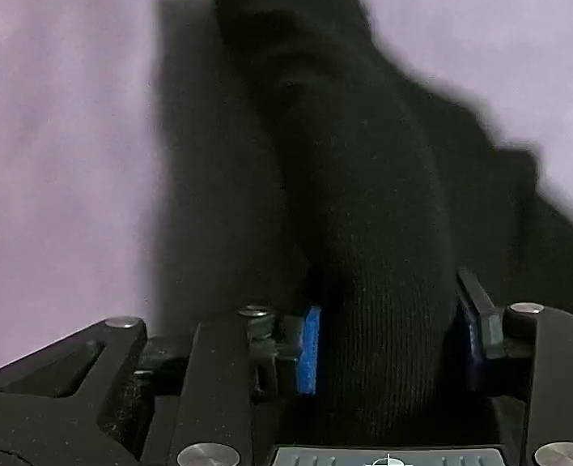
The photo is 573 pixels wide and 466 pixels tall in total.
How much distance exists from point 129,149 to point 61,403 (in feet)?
0.482

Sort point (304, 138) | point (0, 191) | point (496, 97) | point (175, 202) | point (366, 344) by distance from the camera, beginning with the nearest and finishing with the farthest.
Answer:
point (366, 344) → point (304, 138) → point (0, 191) → point (175, 202) → point (496, 97)

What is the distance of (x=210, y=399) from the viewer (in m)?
0.080

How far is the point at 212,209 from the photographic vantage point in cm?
22.0

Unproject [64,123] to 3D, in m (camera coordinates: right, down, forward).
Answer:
(-0.078, -0.035, 0.199)

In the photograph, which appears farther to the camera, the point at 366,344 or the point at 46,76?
the point at 46,76

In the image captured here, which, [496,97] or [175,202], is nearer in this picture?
[175,202]

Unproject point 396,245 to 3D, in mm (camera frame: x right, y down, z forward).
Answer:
(26, 3, 141)

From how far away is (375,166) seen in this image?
0.494ft

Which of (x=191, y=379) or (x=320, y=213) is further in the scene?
(x=320, y=213)

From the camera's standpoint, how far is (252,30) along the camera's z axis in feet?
0.592

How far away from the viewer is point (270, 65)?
0.570 ft

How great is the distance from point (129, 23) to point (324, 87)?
106 mm

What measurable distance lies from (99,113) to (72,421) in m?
0.156

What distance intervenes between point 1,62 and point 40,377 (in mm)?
146

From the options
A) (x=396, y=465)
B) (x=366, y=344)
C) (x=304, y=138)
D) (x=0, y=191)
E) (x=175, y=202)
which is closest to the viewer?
(x=396, y=465)

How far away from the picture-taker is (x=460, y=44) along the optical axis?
0.340 meters

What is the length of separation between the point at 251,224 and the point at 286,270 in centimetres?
2.1

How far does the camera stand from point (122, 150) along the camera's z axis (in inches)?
8.25

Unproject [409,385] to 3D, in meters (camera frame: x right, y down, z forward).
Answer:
(0.025, 0.033, 0.126)

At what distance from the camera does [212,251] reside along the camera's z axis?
0.705 ft

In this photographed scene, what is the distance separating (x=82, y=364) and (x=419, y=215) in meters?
0.089

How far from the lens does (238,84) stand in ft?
0.793
